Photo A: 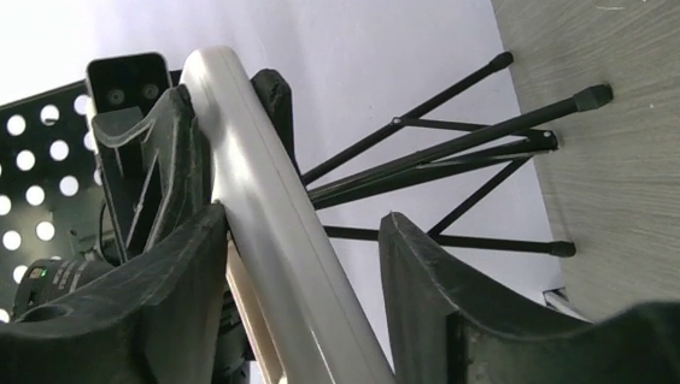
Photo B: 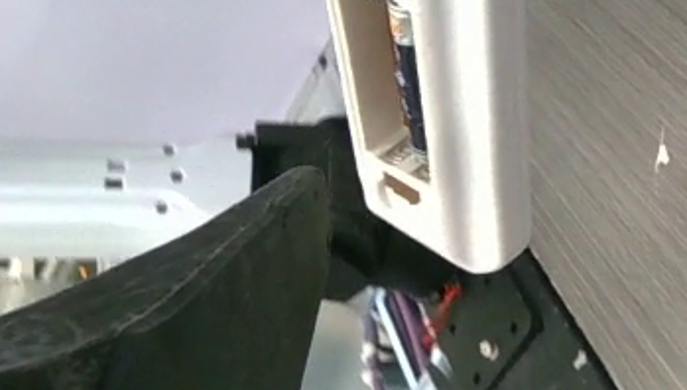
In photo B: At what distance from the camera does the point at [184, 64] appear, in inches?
31 in, roughly.
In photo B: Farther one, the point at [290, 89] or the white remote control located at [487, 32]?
The point at [290, 89] is further away.
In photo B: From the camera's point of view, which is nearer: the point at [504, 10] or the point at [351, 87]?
I'd say the point at [504, 10].
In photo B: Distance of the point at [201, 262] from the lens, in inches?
Roughly 4 in from the viewpoint.
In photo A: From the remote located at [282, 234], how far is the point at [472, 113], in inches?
Estimated: 23 in.
